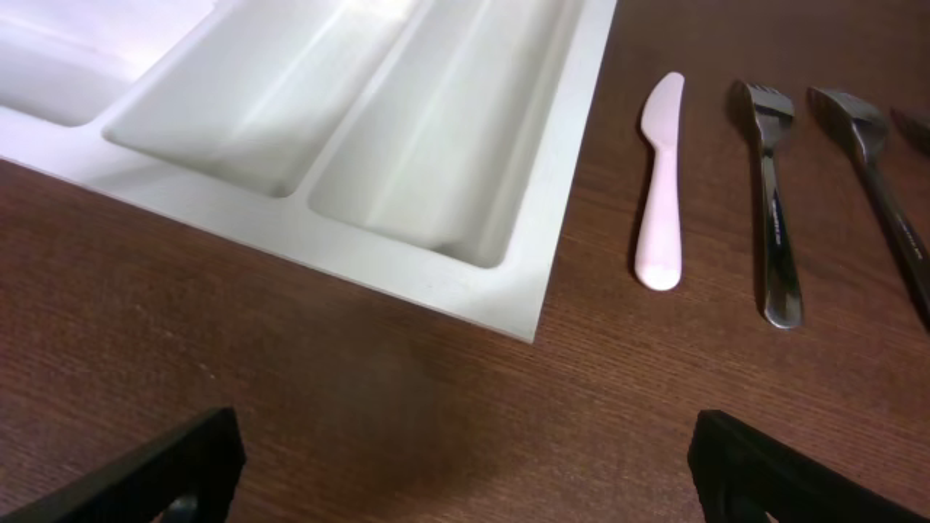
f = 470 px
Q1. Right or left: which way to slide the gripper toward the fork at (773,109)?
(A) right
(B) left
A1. A

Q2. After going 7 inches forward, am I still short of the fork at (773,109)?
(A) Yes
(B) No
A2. A

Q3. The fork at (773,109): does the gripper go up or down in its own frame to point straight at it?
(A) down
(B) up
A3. B

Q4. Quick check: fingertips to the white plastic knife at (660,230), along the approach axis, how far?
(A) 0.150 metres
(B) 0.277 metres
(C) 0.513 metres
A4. A

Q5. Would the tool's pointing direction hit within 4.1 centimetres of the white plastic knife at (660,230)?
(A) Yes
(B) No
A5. B

